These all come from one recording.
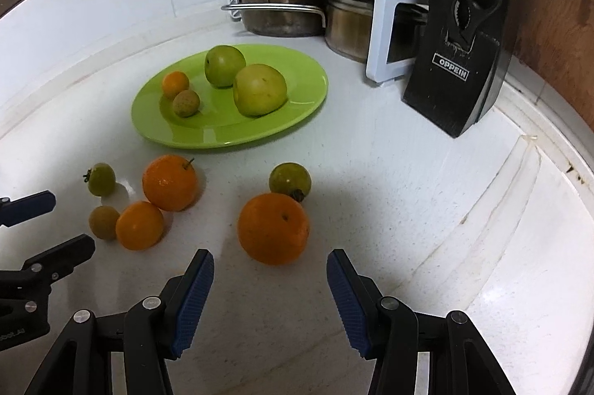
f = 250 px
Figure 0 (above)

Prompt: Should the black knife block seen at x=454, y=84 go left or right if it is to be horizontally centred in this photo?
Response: left

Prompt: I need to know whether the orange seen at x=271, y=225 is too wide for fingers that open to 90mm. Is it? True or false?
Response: false

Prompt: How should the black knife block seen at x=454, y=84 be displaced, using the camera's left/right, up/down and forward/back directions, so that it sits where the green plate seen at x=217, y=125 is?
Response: left by 234mm, down by 44mm and forward by 43mm

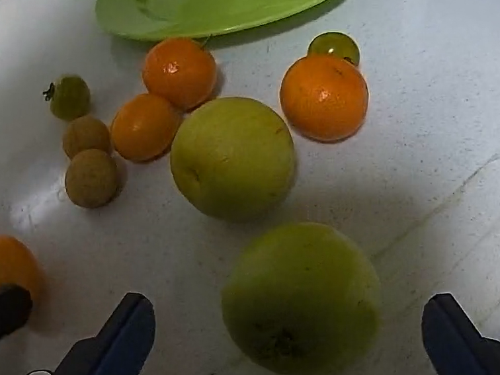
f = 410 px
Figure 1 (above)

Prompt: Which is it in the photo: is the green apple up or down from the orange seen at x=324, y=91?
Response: down

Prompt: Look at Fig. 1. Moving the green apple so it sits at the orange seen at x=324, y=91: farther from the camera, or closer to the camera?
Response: farther

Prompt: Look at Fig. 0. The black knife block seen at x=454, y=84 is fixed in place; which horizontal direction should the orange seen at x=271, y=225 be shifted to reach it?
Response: right

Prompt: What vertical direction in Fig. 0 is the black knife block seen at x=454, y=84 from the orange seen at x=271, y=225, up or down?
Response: up

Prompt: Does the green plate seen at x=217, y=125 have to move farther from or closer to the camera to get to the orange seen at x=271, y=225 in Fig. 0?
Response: closer

